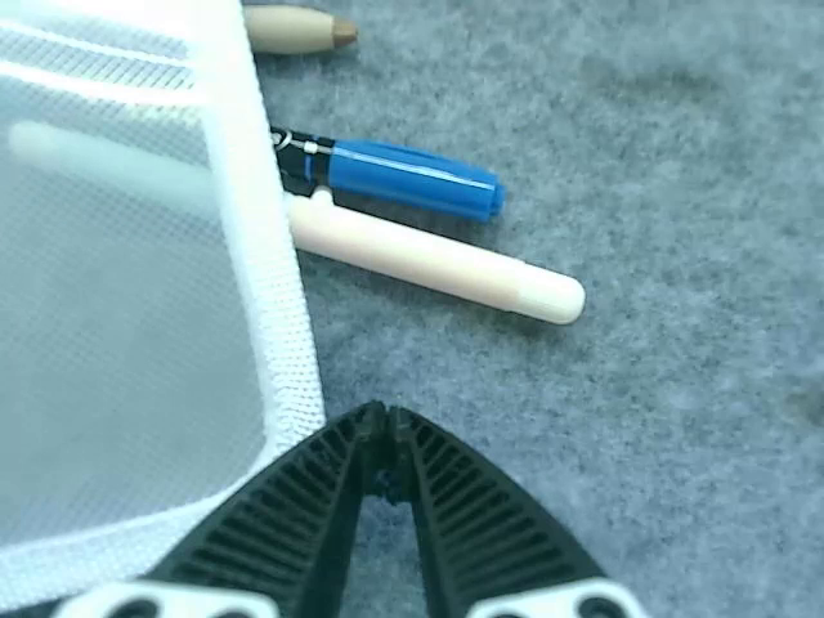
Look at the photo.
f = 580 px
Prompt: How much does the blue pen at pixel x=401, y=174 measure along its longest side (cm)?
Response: 5.3 centimeters

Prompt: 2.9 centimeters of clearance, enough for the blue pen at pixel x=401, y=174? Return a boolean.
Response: True

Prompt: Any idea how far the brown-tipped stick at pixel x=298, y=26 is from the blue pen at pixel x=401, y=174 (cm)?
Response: 4.7 centimeters

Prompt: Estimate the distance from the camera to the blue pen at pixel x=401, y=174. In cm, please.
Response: 13.2 centimeters

